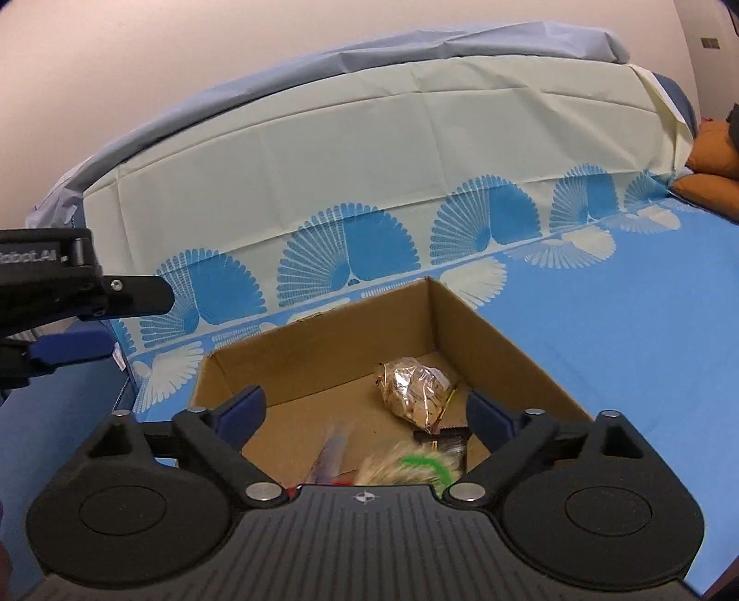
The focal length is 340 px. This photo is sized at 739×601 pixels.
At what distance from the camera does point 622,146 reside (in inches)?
26.16

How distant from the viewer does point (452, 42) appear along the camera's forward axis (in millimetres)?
578

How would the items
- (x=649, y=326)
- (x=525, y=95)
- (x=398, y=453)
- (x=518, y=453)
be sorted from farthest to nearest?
(x=525, y=95)
(x=649, y=326)
(x=398, y=453)
(x=518, y=453)

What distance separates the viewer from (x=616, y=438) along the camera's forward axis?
0.070 m

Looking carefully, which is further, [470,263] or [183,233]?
[470,263]

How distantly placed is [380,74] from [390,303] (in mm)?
489

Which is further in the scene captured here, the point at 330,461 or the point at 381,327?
the point at 381,327

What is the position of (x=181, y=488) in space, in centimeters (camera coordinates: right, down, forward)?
(-3.5, 3.4, 5.2)

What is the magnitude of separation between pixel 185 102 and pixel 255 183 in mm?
245

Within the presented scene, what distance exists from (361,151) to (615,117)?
0.726 meters

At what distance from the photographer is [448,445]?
0.303m

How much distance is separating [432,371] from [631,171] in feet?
2.830

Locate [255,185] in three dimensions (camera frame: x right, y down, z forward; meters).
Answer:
(-0.202, -0.226, 0.578)

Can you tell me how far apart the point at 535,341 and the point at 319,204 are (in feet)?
1.411

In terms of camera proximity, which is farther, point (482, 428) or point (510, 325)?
point (510, 325)

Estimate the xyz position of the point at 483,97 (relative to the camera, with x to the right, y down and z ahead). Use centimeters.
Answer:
(24.5, -44.7, 59.8)

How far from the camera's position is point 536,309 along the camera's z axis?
0.484m

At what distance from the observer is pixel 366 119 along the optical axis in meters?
0.581

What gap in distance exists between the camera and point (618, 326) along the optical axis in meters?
0.395

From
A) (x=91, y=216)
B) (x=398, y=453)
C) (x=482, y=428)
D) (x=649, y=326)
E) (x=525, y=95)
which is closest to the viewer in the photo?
(x=482, y=428)

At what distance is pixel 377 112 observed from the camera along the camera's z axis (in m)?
0.581

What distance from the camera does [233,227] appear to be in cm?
58.6

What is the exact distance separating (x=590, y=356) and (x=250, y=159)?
0.629 meters
